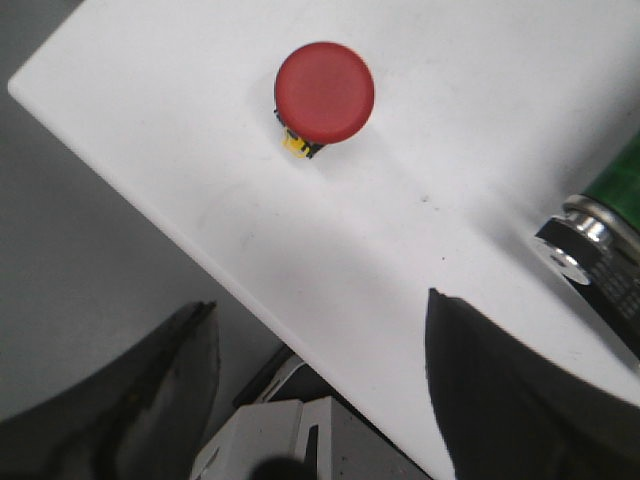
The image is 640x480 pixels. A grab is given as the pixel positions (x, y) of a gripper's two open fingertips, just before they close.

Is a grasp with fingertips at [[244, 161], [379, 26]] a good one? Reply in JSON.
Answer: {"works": true}

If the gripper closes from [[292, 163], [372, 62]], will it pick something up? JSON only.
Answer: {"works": true}

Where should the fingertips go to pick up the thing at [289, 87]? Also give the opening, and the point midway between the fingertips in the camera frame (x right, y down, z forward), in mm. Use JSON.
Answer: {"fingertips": [[254, 96], [392, 115]], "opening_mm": 61, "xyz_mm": [1, -50, 217]}

